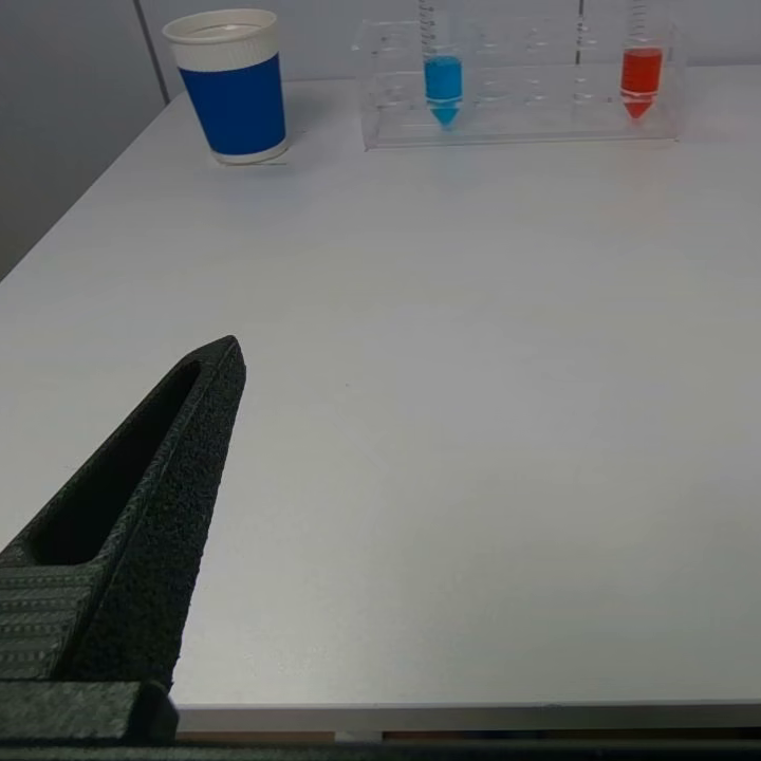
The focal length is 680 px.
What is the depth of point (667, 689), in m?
0.21
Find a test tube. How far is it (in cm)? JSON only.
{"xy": [639, 86], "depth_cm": 51.6}
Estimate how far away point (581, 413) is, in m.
0.30
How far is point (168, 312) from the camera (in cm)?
37.5
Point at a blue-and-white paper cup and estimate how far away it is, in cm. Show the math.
Location: (226, 51)
Endpoints: (188, 91), (280, 82)
Size in pixels = √((280 − 188)² + (91 − 82)²) = 92 px
Physical size ≈ 6.5 cm
Depth = focal length × physical size / size in pixels = 680 × 6.5 / 92 = 48.0 cm
